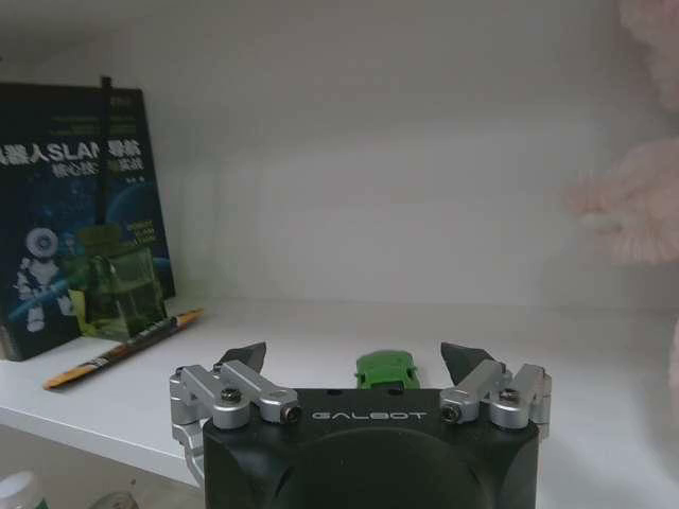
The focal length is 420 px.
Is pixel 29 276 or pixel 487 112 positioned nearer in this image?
pixel 487 112

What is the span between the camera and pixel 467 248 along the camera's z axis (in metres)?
0.367

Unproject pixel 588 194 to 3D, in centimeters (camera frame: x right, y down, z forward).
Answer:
(12.6, -3.1, 20.5)

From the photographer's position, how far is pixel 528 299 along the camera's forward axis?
356 mm

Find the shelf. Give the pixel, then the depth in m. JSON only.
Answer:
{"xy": [594, 424], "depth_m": 0.215}

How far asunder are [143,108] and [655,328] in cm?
53.5

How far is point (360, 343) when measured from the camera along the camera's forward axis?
34.2 centimetres

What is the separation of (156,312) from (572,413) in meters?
0.372

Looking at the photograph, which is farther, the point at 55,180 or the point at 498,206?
the point at 55,180

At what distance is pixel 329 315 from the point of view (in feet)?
1.336

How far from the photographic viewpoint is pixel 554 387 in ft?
0.818

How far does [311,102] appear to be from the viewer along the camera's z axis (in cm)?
39.3

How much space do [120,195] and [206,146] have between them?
115mm

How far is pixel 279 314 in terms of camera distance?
1.408ft

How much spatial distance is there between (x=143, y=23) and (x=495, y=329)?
478 mm

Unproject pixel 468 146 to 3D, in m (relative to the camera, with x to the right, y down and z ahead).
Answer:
(0.111, -0.092, 0.343)

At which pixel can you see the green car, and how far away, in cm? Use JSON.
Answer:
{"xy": [384, 369], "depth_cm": 24.8}

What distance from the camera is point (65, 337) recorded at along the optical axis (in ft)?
1.413

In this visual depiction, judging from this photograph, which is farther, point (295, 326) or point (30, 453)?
point (30, 453)
